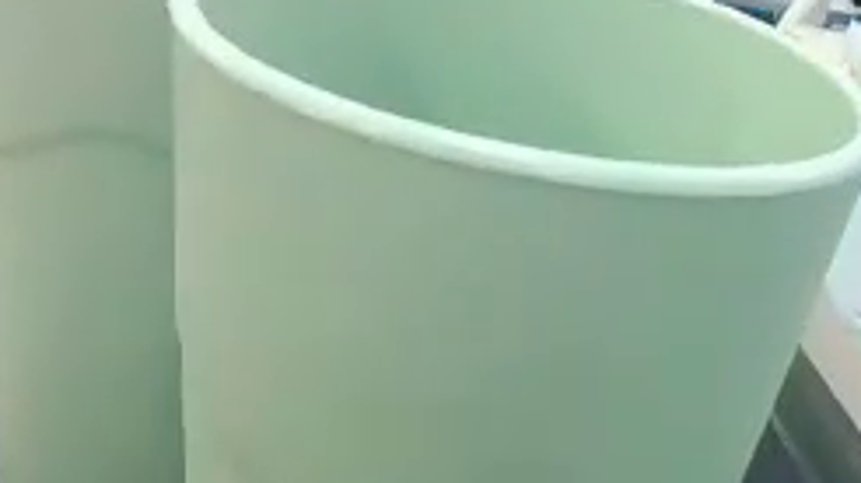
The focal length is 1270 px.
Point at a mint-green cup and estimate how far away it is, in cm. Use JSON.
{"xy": [512, 204], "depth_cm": 11.5}
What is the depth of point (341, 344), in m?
0.129
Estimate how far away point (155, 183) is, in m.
0.215
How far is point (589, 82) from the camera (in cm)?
18.8
